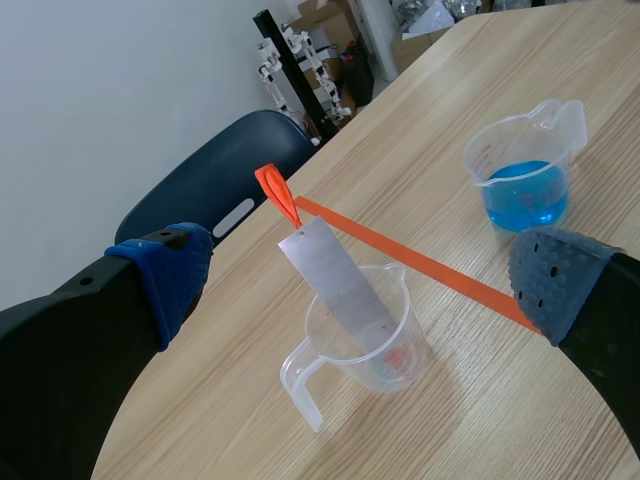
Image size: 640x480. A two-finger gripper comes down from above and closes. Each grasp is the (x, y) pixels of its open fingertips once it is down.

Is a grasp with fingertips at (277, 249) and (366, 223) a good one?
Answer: No

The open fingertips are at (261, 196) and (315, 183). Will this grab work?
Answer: No

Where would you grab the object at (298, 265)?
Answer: [[272, 239], [298, 179]]

